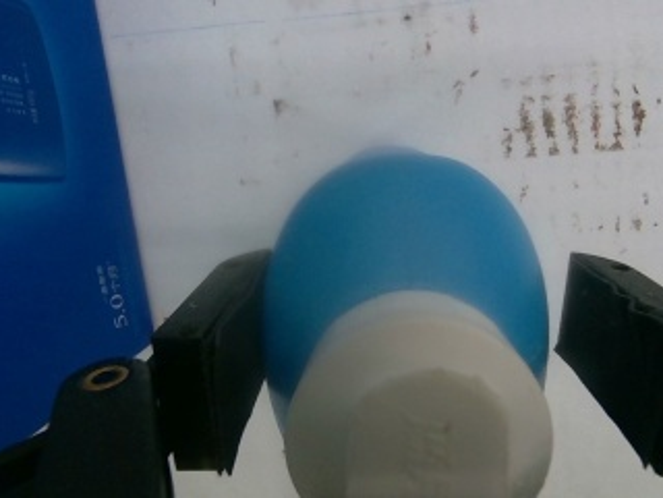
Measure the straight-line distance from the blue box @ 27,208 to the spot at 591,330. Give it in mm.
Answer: 191 mm
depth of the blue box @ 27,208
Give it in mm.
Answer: 177 mm
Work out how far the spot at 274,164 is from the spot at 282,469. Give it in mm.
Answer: 179 mm
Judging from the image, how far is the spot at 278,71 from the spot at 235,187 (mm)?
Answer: 63 mm
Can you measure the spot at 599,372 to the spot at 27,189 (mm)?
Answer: 196 mm
